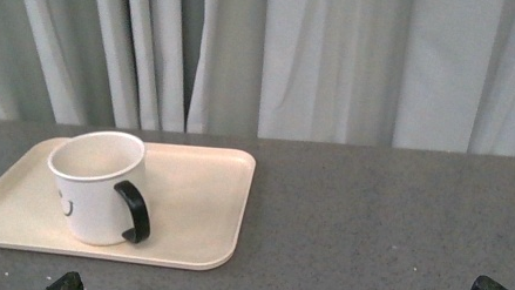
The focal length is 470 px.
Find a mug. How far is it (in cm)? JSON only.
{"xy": [103, 179], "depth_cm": 43.2}
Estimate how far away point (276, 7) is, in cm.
55.4
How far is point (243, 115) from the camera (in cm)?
68.5
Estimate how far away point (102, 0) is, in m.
0.597
